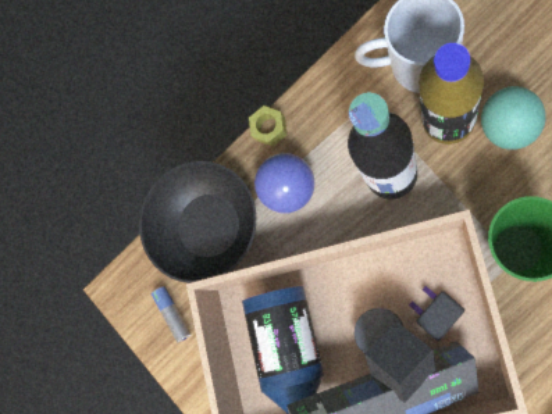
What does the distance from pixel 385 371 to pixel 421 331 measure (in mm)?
118

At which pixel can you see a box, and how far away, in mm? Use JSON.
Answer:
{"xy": [377, 404], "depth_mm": 560}

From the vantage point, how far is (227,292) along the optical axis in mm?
705

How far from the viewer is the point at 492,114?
0.604 meters

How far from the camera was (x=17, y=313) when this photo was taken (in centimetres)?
161.9

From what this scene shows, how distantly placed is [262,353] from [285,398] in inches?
1.98

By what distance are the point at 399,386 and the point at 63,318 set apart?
1236 mm

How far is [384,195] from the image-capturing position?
2.137ft

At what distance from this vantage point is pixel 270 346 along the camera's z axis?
613 millimetres

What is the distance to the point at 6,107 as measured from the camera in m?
1.723

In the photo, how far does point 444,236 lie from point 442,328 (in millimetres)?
100

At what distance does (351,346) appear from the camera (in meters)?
0.658

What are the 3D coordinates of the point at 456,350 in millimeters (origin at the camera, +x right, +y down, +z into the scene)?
(183, 146, 593)

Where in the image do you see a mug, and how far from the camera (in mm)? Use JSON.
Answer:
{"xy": [415, 35], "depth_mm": 693}

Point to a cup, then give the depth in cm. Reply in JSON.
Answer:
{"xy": [533, 239], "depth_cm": 62.3}

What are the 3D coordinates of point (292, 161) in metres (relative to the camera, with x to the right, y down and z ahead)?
(0.019, -0.049, 0.651)

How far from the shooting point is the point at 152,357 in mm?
722
